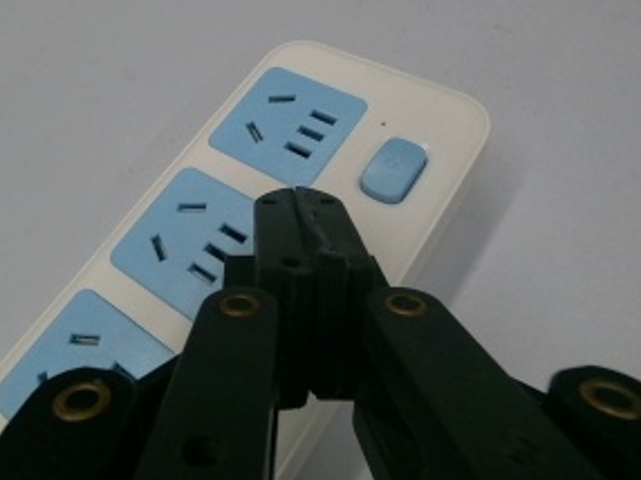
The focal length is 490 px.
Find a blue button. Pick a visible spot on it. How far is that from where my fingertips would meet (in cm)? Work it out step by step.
Where the fingertips would meet: at (304, 254), depth ~ 11.2 cm
Blue button: at (393, 171), depth ~ 12.3 cm
Forward = object depth - fingertip depth = 12.3 - 11.2 = 1.1 cm
Right of the fingertips ~ 2.4 cm
Down from the fingertips ~ -2.0 cm
Straight-line distance = sqrt(forward**2 + right**2 + down**2) = sqrt(1.1**2 + 2.4**2 + (-2.0)**2) = 3.3 cm
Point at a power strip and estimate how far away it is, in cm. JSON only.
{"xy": [330, 124], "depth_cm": 13.5}
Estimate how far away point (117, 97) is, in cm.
19.6
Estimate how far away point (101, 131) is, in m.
0.19
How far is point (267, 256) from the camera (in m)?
0.08
